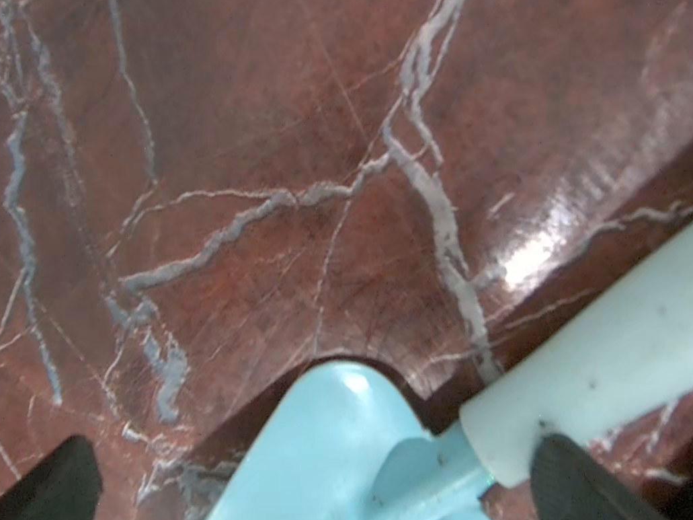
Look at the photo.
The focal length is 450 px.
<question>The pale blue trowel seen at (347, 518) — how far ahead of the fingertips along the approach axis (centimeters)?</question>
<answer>0.9 centimeters ahead.</answer>
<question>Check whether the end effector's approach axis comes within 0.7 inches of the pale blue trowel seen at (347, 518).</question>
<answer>No</answer>
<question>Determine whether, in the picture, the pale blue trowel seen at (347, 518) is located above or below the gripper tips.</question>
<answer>The pale blue trowel seen at (347, 518) appears below the gripper tips in the picture.</answer>
